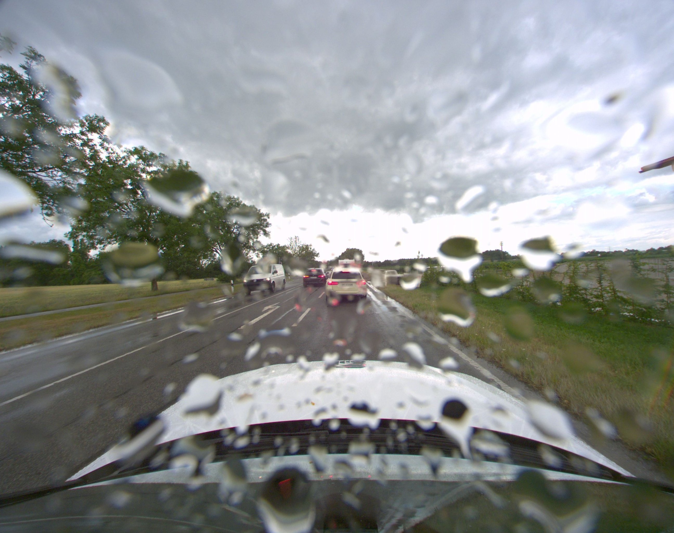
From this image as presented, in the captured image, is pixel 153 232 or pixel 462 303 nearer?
pixel 462 303

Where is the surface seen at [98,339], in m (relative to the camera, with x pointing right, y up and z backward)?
(-5.92, -1.78, -6.13)

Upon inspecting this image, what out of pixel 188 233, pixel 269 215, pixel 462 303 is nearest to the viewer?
pixel 462 303

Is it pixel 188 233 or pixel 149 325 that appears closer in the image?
pixel 149 325

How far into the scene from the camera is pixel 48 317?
33.6 ft

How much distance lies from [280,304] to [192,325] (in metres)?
3.87

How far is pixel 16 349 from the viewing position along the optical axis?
593 cm

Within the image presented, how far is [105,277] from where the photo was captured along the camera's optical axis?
72961 millimetres

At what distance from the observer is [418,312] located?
800cm

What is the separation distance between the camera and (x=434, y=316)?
691cm

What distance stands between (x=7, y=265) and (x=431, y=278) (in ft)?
374

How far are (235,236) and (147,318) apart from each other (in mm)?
29797

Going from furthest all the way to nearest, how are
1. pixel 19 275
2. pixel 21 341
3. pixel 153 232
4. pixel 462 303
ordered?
pixel 19 275 > pixel 153 232 > pixel 462 303 > pixel 21 341

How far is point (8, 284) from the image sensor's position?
235 feet

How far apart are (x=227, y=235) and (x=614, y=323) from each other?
3239 cm

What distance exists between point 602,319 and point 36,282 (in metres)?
114

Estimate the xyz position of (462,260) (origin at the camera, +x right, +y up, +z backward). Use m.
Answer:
(7.76, 0.26, -16.14)

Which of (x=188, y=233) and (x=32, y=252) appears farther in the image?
(x=32, y=252)

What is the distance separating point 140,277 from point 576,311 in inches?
3712

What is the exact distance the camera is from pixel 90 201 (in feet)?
40.1

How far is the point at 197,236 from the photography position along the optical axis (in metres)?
20.8

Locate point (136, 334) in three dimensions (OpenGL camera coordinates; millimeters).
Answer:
(-5229, -1745, -6415)

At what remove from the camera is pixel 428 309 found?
7.89m
